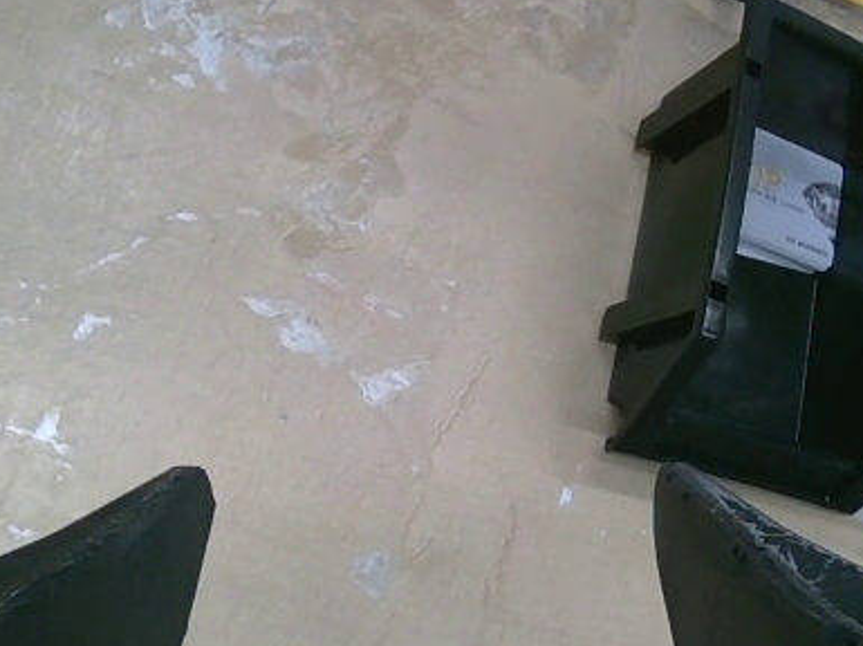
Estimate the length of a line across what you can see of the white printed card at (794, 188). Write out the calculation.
Physical span: about 5.8 cm
Edges: (783, 266), (801, 146)
Span in pixels = sqrt((801 - 783)^2 + (266 - 146)^2) = 121 px
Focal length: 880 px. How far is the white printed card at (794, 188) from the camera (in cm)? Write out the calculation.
Depth = focal length * physical span / span in pixels = 880 * 5.8 / 121 = 42.2 cm
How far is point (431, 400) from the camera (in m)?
0.341
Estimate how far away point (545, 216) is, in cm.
37.1
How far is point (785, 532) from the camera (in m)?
0.110
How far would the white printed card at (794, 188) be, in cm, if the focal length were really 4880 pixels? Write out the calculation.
Depth = focal length * physical span / span in pixels = 4880 * 5.8 / 121 = 233.9 cm
